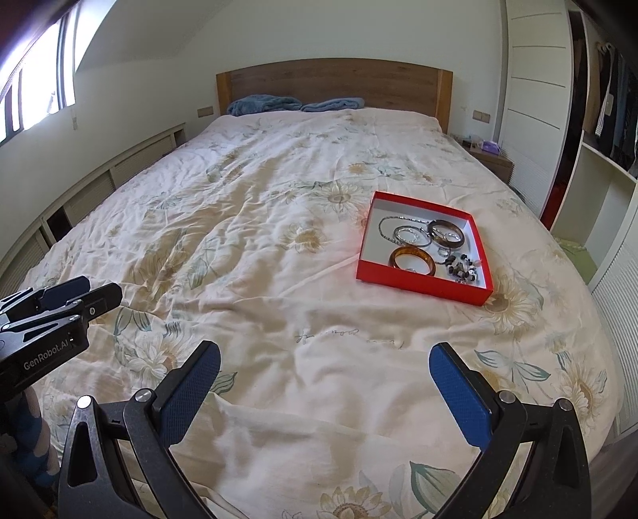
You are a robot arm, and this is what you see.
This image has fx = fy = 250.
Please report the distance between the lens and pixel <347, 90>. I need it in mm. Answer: 1459 mm
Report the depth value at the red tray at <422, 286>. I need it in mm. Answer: 317 mm
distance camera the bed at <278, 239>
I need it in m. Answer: 0.427 m
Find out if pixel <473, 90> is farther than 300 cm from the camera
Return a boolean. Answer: false
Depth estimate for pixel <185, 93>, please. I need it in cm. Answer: 150.1 cm
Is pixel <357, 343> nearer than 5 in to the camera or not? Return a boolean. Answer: false
